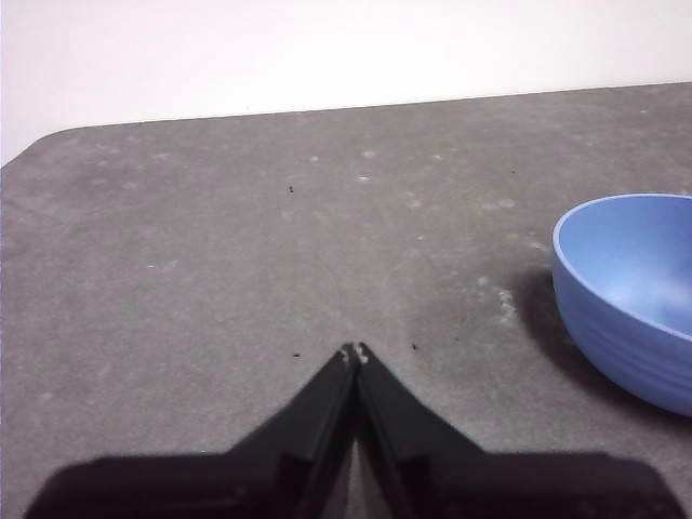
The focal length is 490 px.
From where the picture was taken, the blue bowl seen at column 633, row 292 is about 31.8 centimeters away.
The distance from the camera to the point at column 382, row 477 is 8.5 centimeters.
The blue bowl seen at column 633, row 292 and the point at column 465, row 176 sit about 24.7 centimeters from each other.
